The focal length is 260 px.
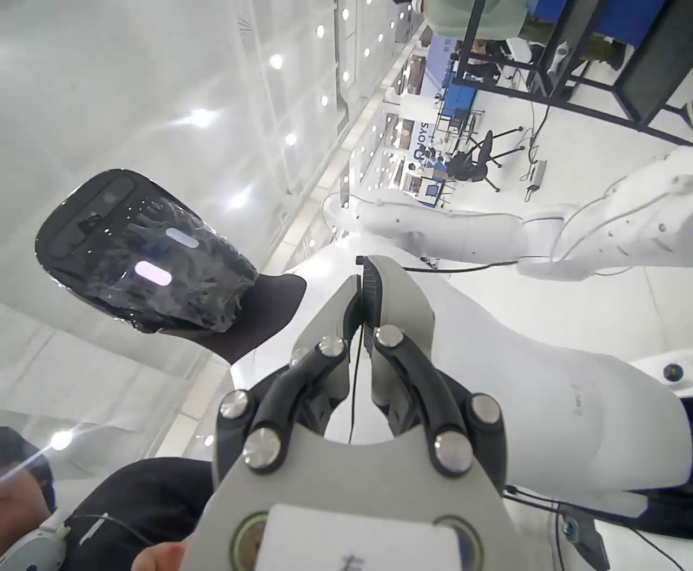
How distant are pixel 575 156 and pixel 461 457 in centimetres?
293.6

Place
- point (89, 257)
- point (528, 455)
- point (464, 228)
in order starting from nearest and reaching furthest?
point (89, 257) < point (528, 455) < point (464, 228)

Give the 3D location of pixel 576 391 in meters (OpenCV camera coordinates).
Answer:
(0.299, 0.153, 0.323)

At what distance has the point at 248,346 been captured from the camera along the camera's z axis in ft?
1.05

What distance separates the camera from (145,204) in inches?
11.14

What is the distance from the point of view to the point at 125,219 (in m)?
0.27

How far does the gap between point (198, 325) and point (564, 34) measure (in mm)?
1616

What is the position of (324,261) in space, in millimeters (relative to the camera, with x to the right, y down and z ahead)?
(-36, -20, 358)

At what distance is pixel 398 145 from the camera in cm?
541.0

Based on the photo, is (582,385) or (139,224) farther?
(582,385)

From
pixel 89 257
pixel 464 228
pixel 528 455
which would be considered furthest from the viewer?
pixel 464 228

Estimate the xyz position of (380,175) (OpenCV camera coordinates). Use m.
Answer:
(0.684, -2.242, 5.671)

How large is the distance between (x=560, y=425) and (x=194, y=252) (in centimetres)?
49.6

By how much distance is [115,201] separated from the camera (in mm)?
266

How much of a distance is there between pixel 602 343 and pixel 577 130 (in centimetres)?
199.2

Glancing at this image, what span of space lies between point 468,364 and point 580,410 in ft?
0.54

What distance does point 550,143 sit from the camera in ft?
8.41

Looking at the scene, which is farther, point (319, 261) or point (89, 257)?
point (319, 261)

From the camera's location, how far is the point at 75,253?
24.2 cm

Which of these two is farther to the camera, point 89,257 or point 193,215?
point 193,215

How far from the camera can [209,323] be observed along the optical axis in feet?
0.99

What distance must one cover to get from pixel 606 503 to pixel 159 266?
2.155 ft

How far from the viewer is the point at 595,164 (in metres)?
1.77
